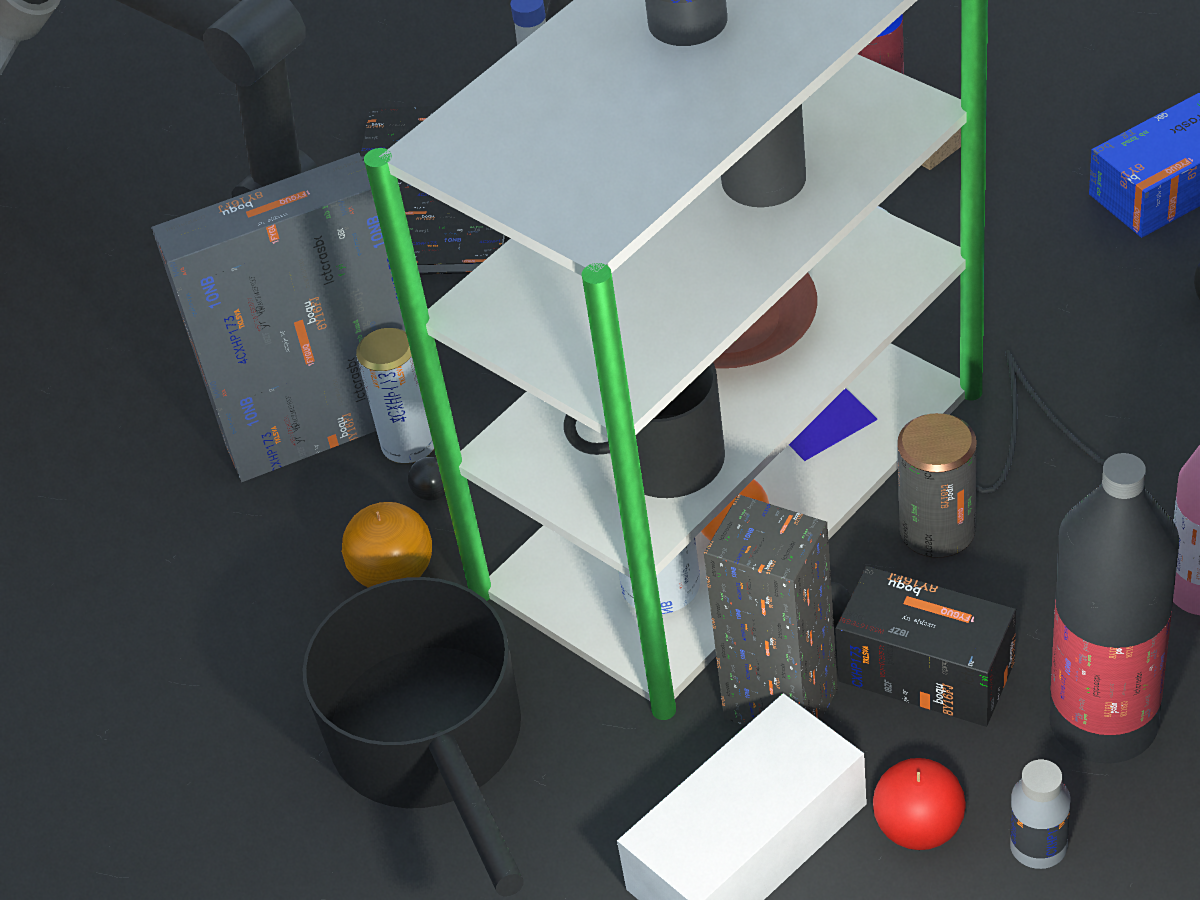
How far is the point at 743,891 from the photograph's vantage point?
183.5 cm

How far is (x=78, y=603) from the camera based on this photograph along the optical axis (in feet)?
7.055

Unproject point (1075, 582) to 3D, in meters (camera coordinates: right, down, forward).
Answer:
(0.353, 0.098, 1.772)

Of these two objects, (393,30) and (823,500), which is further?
(393,30)

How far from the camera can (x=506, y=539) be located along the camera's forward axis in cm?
214.5

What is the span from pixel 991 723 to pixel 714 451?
12.73 inches

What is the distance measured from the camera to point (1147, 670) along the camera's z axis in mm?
1836

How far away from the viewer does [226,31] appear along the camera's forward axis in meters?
2.008

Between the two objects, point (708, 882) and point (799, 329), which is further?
point (799, 329)

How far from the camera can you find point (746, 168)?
1.865 meters

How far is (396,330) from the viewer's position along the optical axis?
214.6 centimetres

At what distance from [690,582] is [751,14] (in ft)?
1.661

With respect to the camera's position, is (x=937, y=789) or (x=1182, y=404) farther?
(x=1182, y=404)

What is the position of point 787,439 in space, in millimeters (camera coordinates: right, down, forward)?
(154, -9, 1955)

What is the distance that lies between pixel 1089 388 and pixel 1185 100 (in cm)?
35.0

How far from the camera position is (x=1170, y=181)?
2.275 m

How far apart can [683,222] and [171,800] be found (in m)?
0.644
